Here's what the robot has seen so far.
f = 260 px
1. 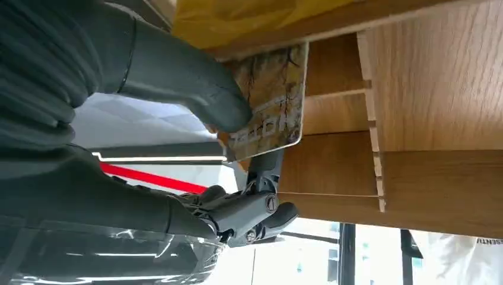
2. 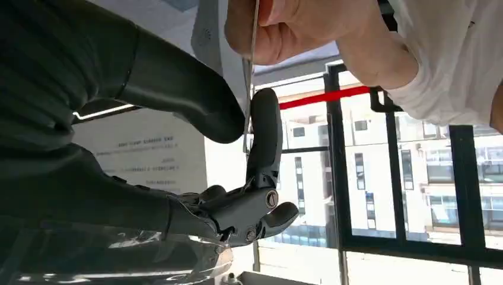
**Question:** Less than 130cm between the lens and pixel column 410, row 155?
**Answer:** No

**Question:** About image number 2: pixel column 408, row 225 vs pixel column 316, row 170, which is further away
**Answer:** pixel column 316, row 170

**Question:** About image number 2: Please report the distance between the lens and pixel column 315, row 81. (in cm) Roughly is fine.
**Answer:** 364

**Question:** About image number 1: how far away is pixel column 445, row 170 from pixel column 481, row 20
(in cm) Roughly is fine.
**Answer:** 11

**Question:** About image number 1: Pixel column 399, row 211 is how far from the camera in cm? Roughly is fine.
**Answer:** 20

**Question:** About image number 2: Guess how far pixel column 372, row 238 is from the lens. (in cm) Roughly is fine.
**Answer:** 311

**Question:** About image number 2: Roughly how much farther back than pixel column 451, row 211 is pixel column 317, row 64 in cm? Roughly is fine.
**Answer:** 69

